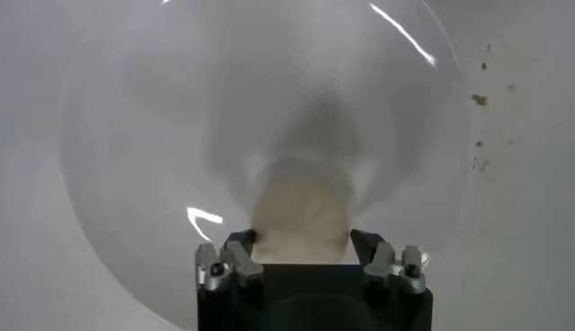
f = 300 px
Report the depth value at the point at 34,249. ~237 millimeters
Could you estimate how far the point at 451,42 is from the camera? ~252 millimeters
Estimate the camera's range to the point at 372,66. ~243 millimeters
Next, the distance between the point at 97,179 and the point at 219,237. ~106 millimeters
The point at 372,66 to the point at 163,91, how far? ~171 millimeters
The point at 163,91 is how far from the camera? ~233 millimeters
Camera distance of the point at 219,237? ~244 millimeters
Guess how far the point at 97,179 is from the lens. ~228 millimeters
